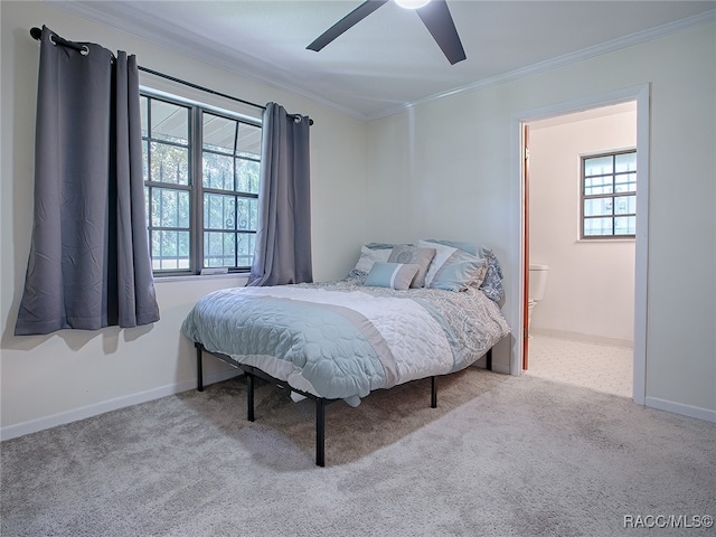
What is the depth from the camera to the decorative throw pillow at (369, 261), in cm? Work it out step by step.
Edge pixels: (352, 271), (391, 246)
Physical size across the line of sight: about 44.0 cm
Apparent size = sqrt((391 - 352)^2 + (271 - 246)^2) = 46 px
Focal length: about 370 px
Distance = focal length * physical size / apparent size = 370 * 44.0 / 46 = 353.9 cm
